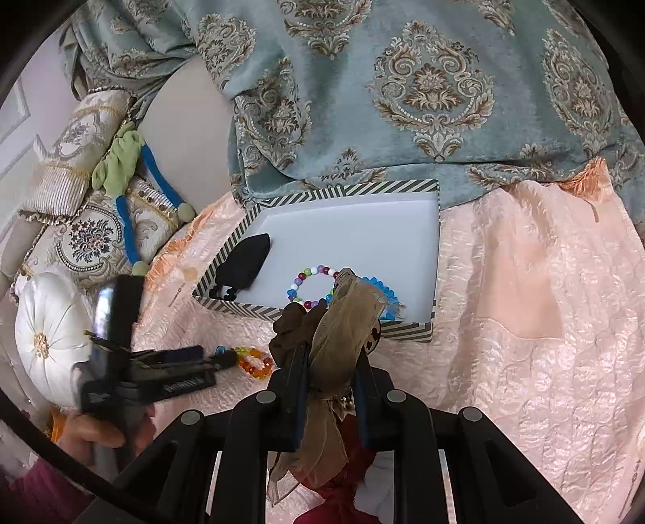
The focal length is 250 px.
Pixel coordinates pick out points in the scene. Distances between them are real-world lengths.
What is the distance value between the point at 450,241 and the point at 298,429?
0.277m

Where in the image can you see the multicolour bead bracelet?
(308,284)

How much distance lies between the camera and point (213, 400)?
0.242 m

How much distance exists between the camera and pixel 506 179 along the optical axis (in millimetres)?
259

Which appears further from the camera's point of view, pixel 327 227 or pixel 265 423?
pixel 327 227

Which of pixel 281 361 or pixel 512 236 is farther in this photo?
pixel 512 236

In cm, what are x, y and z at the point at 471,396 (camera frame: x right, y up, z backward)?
(11.0, -8.3, -14.9)

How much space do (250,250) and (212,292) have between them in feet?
0.285

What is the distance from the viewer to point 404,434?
6.0 centimetres

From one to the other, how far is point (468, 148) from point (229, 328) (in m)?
0.452

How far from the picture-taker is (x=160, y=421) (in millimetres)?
243

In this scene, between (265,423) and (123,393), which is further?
(123,393)

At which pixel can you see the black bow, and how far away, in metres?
[246, 262], 0.347 metres

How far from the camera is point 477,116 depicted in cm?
26.6

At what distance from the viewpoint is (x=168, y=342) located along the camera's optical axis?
31.4 cm

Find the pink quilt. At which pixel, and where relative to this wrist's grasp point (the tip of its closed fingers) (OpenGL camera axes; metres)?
(524, 363), offset (0.164, -0.028, -0.019)

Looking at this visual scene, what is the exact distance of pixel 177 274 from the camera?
485mm

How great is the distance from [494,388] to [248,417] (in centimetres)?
18.1

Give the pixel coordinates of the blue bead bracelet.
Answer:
(385,289)

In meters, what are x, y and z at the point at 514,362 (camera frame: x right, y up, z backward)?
(0.157, -0.064, -0.155)

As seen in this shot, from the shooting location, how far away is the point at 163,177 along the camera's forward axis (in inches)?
28.23

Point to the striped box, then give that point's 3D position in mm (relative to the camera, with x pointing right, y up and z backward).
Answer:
(356, 235), at (44, 69, -335)

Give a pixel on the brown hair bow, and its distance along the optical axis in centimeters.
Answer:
(343, 323), 11.3 centimeters
